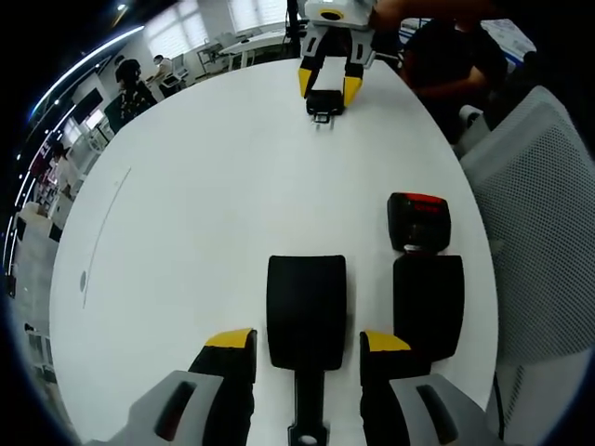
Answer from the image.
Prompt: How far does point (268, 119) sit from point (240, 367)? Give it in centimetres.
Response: I'd say 28.4 cm.

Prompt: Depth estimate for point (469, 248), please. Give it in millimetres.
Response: Roughly 139 mm from the viewpoint.

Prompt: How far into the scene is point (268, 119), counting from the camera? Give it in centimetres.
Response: The depth is 24.3 cm.

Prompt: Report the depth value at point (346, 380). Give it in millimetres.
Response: It's roughly 113 mm from the lens.

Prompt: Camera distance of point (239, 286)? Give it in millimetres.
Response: Close to 150 mm.

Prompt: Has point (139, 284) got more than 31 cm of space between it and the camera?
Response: No.

